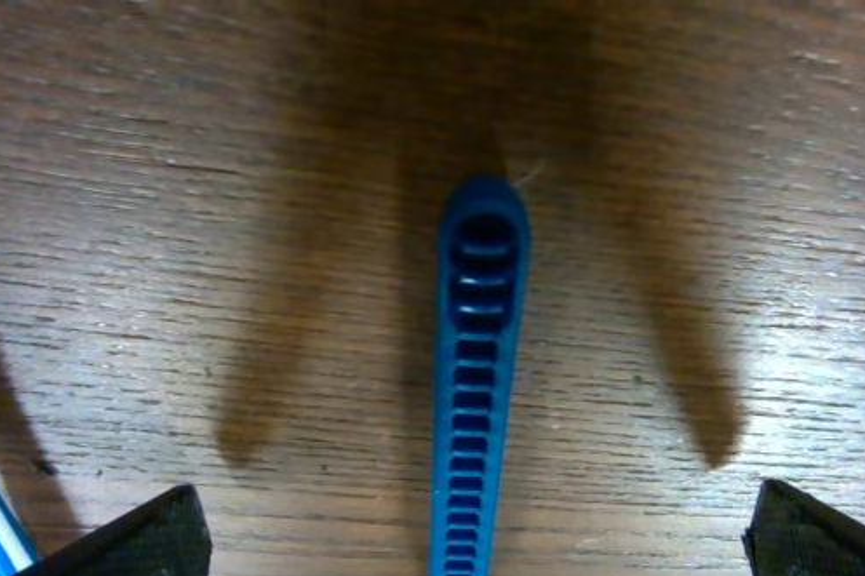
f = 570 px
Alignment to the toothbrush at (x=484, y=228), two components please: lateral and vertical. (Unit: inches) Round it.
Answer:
right: 0; up: 2
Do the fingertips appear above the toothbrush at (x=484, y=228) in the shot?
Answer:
no
